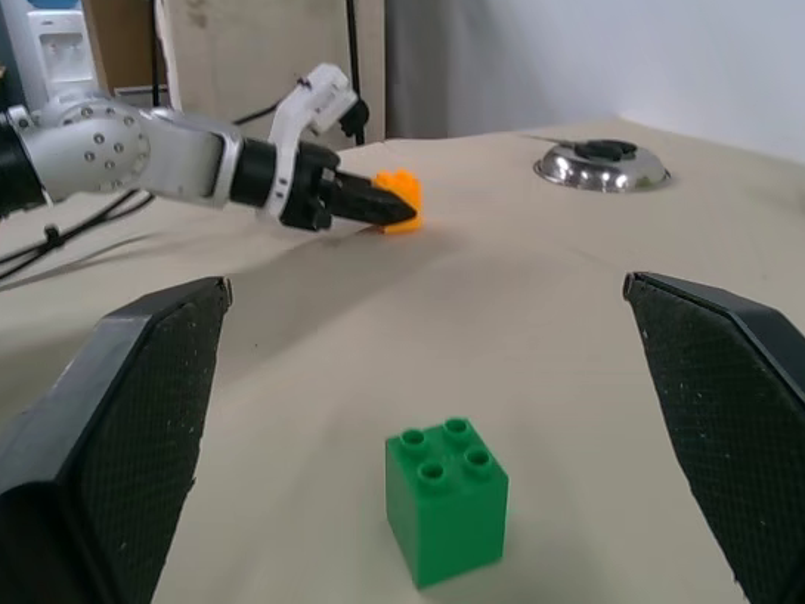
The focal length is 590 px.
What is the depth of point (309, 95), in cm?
41.8
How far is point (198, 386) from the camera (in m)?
0.089
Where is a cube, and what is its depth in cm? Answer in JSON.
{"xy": [446, 482], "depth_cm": 19.0}
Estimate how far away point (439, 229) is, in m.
0.504
